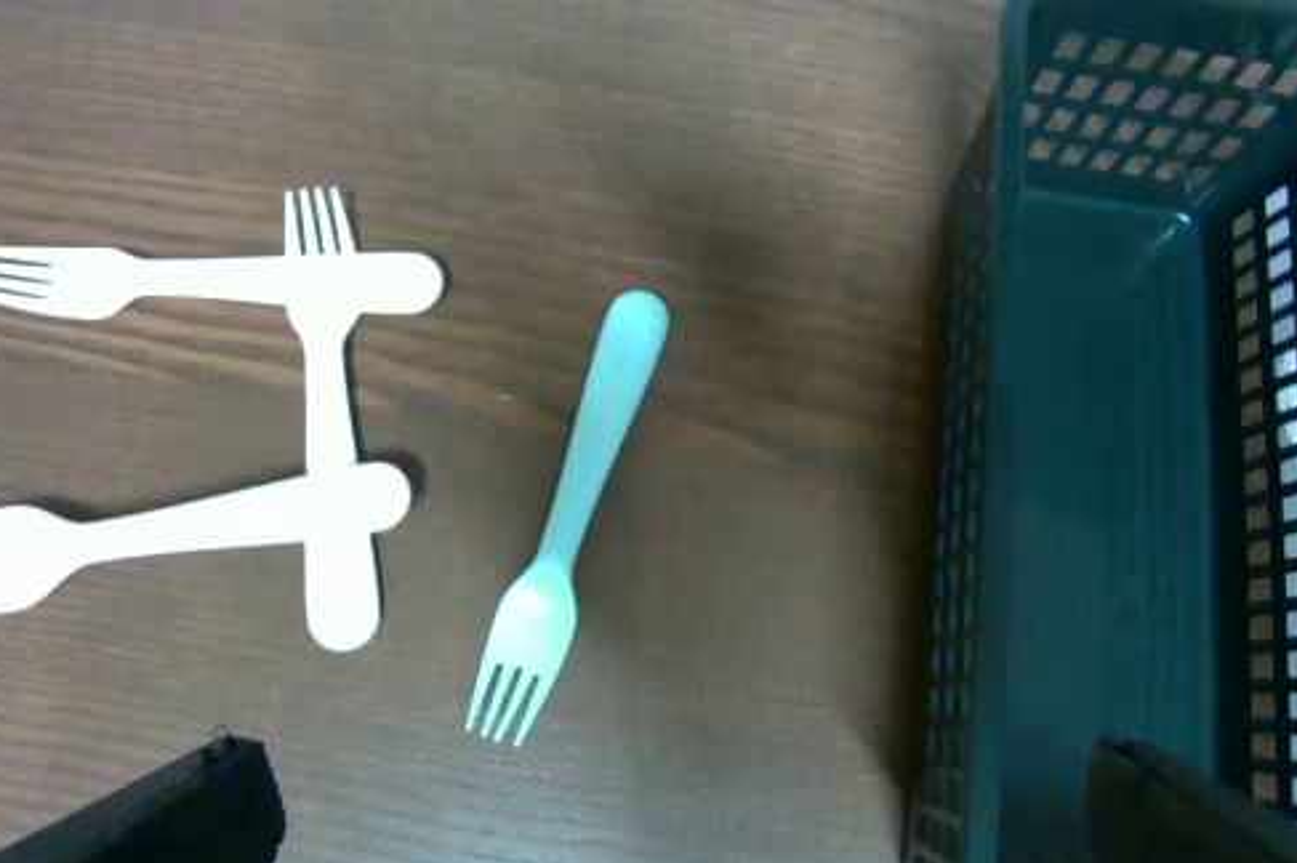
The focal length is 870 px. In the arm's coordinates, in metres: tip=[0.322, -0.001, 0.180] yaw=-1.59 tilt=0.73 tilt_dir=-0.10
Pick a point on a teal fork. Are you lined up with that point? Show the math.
Teal fork: pixel (533, 629)
Spot straight below the gripper: (623, 746)
Offset right in the image ≈ -0.030 m
Offset up in the image ≈ 0.036 m
Image right, in the arm's axes = (cos(yaw), sin(yaw)) = (cos(-1.59), sin(-1.59)) = (-0.019, -1.000)
Image up, in the arm's axes = (-sin(yaw), cos(yaw)) = (1.000, -0.019)
Move = offset right · image right + offset up · image up = -0.030 · (-0.019, -1.000) + 0.036 · (1.000, -0.019) = (0.037, 0.029) m
Target = tip + move = (0.322, -0.001) + (0.037, 0.029) = (0.359, 0.028) m
Length of the move = √(0.037² + 0.029²) = 0.047 m
Lined up (within 0.02 m)? 0.047 ≥ 0.02, so no
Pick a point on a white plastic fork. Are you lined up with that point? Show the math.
White plastic fork: pixel (54, 281)
Spot straight below the gripper: (623, 746)
Offset right in the image ≈ -0.203 m
Offset up in the image ≈ 0.153 m
Image right, in the arm's axes = (cos(yaw), sin(yaw)) = (cos(-1.59), sin(-1.59)) = (-0.019, -1.000)
Image up, in the arm's axes = (-sin(yaw), cos(yaw)) = (1.000, -0.019)
Move = offset right · image right + offset up · image up = -0.203 · (-0.019, -1.000) + 0.153 · (1.000, -0.019) = (0.157, 0.200) m
Target = tip + move = (0.322, -0.001) + (0.157, 0.200) = (0.479, 0.199) m
Length of the move = √(0.157² + 0.200²) = 0.254 m
Lined up (within 0.02 m)? 0.254 ≥ 0.02, so no
